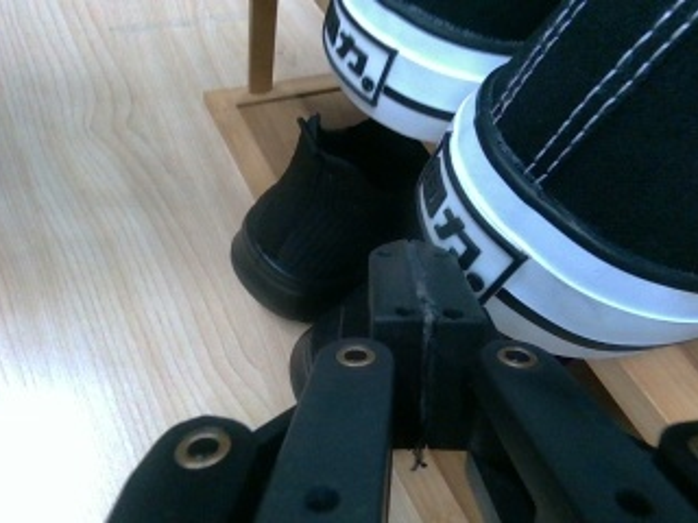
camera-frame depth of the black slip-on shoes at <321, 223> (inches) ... 9.5
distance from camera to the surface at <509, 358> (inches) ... 3.0
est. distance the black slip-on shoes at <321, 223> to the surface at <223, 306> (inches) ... 4.1
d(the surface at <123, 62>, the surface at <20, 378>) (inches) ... 10.8
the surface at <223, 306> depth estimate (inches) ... 12.0
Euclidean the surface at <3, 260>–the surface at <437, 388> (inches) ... 12.2
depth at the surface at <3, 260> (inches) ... 11.5
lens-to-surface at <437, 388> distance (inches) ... 3.2
